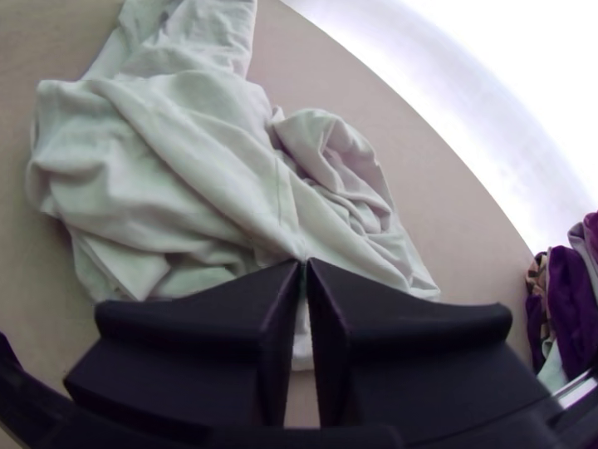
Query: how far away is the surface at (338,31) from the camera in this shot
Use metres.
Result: roughly 0.523 metres
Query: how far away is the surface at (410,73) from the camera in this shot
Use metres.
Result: roughly 0.460 metres
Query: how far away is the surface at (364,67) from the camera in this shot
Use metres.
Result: roughly 0.416 metres
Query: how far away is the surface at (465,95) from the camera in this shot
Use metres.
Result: roughly 0.404 metres
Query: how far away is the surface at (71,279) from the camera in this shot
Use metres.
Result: roughly 0.103 metres
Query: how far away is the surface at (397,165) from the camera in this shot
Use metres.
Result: roughly 0.279 metres
